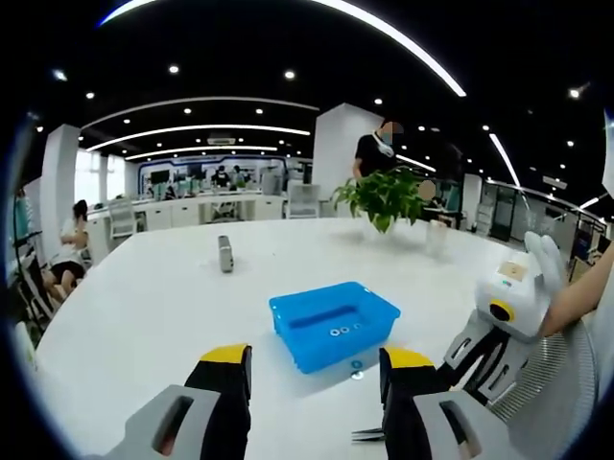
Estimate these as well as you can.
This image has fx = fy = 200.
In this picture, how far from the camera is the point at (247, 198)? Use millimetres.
2678 mm.

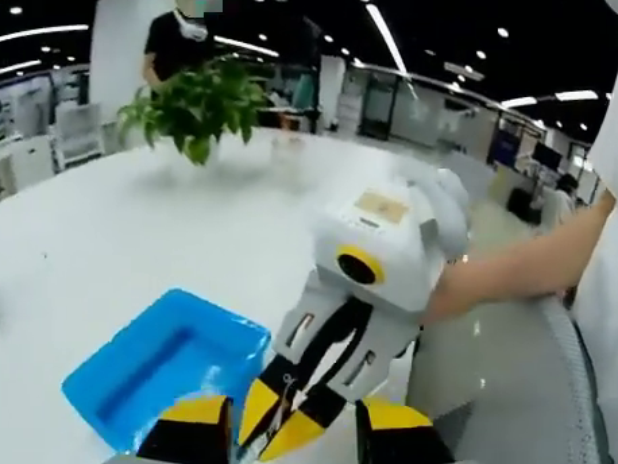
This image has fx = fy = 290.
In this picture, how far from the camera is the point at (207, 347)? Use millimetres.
268 mm.

